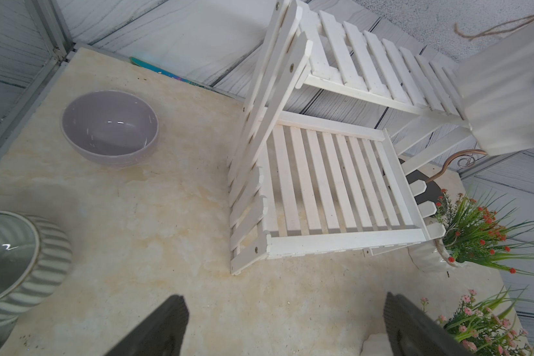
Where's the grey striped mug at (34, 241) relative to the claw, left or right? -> Left.
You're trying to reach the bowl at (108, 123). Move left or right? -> Left.
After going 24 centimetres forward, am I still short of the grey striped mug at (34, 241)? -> No.
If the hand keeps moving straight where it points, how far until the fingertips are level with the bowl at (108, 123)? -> 28.4 centimetres.
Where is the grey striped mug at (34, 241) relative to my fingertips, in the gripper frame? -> Left 25.0 centimetres, down 6.6 centimetres, forward 10.7 centimetres.
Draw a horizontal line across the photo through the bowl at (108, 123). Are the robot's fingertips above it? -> No.
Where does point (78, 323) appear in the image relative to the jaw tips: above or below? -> Below.
